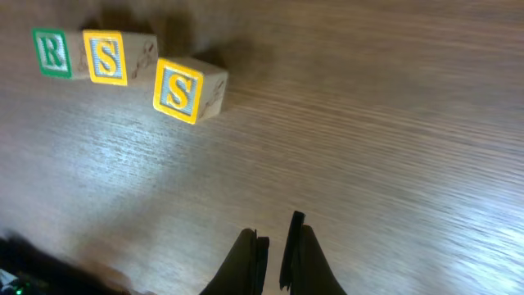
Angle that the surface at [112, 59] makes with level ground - 1 deg
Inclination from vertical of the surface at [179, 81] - 87 deg
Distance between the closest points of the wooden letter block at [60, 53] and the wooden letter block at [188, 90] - 59 mm
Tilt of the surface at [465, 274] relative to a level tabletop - 0 deg
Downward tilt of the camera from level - 64 deg
